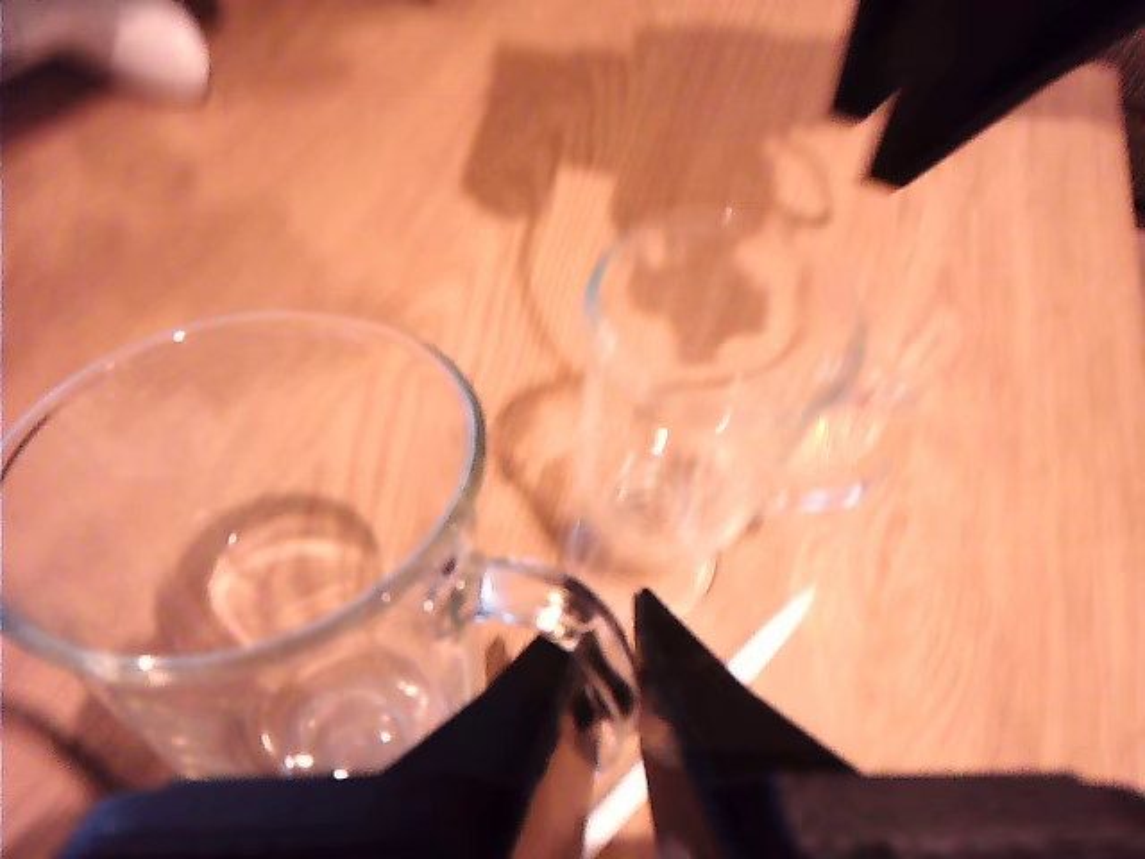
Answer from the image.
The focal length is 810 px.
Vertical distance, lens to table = 0.24 metres
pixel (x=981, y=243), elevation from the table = 0.00 metres
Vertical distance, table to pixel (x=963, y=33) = 0.16 metres
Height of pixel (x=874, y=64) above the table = 0.12 metres
